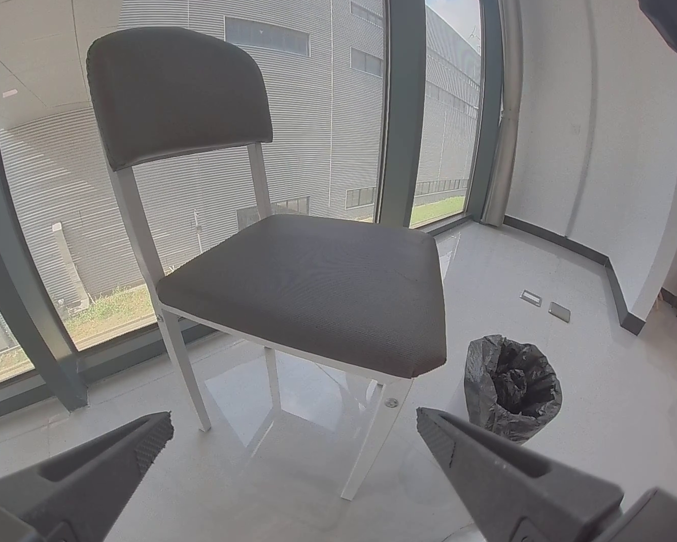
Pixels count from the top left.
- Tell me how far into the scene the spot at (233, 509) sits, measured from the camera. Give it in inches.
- About 14.5 in.
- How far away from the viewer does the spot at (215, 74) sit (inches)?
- About 13.6 in.
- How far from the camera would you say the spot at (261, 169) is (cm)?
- About 57.2 cm.
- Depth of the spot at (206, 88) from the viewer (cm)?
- About 33.0 cm.
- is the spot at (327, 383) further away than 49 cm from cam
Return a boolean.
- True
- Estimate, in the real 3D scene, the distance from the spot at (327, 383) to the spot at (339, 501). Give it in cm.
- About 31.9 cm.
